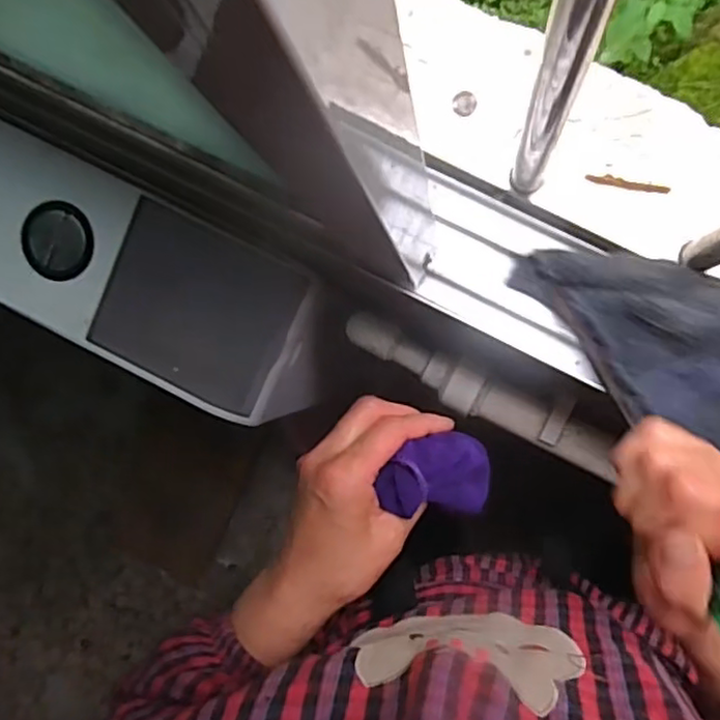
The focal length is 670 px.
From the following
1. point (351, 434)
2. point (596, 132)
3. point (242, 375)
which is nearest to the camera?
point (351, 434)

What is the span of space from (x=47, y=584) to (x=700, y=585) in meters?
1.501

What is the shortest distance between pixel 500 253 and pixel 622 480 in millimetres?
167

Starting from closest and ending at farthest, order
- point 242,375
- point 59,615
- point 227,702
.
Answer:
point 227,702 → point 242,375 → point 59,615

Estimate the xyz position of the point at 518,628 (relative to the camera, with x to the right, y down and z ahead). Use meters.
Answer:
(0.085, 0.144, 0.340)

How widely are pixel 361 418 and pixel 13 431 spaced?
4.539 feet

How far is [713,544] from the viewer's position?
26.7 centimetres

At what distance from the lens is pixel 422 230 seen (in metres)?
0.428

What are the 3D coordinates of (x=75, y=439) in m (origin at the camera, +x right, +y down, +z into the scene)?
(-0.654, 0.190, 1.534)

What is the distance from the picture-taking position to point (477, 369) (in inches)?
19.65

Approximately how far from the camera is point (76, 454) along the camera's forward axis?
1.535m

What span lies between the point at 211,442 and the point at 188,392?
102.0 centimetres

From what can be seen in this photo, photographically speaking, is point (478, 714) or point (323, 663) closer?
point (478, 714)

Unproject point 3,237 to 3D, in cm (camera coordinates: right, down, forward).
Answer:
(-25.8, -8.5, 50.5)

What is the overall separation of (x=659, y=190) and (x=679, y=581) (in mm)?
252

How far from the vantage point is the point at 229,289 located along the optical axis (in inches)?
19.71

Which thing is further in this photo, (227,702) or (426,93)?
(426,93)

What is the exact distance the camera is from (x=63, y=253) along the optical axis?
502mm

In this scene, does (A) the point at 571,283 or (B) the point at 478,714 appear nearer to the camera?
(B) the point at 478,714

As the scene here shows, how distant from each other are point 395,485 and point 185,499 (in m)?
1.211

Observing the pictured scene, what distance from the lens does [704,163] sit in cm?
42.2

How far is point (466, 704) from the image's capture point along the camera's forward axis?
0.243 meters

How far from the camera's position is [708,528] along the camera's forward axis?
0.271 m
